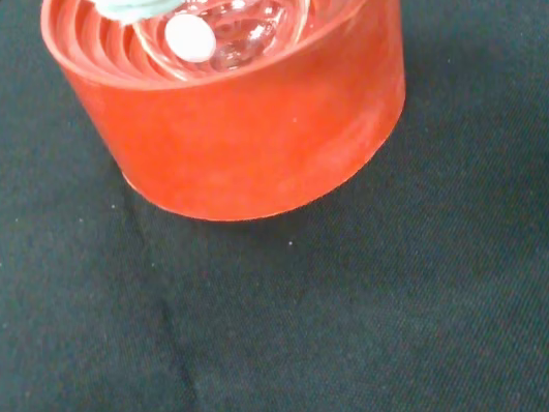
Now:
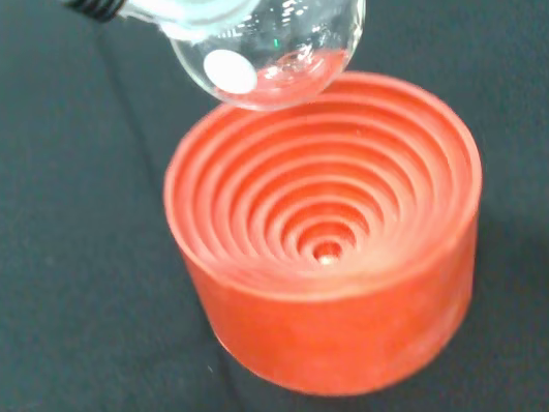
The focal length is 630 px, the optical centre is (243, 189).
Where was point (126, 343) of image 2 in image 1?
[27, 189]
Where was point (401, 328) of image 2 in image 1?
[303, 126]
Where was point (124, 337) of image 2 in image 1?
[25, 184]
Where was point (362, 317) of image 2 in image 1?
[250, 106]
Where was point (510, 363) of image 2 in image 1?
[439, 174]
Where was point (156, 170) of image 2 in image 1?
hidden
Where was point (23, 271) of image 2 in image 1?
out of view
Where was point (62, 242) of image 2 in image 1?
out of view
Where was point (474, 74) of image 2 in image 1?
out of view
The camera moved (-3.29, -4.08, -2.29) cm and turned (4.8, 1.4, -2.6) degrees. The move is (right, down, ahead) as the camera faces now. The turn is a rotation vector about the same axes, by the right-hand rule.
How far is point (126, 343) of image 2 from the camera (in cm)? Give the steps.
Same point in image 1: (27, 189)
Lens distortion: small
Corrected for the turn = (27, 189) rotated by (-4.8, -1.4, 2.6) degrees = (8, 232)
Parallax in x = 8 − 126 = -118 px
Pixels from centre = 8 − 243 = -235 px
Depth = (focal length × move right − pixels from centre × move ahead) ÷ parallax = (630 × (-3.29) − (-235) × (-2.29)) ÷ (-118) = (-2072.7 − 538.15) ÷ (-118) = -2610.85 ÷ (-118) = 22.1 cm
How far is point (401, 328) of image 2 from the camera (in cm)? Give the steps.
Same point in image 1: (303, 126)
Lens distortion: small
Corrected for the turn = (303, 126) rotated by (-4.8, -1.4, 2.6) degrees = (289, 181)
Parallax in y = 181 − 328 = -147 px
Pixels from centre = 181 − 189 = -8 px
Depth = (focal length × move down − pixels from centre × move ahead) ÷ parallax = (630 × (-4.08) − (-8) × (-2.29)) ÷ (-147) = (-2570.4 − 18.32) ÷ (-147) = -2588.72 ÷ (-147) = 17.6 cm
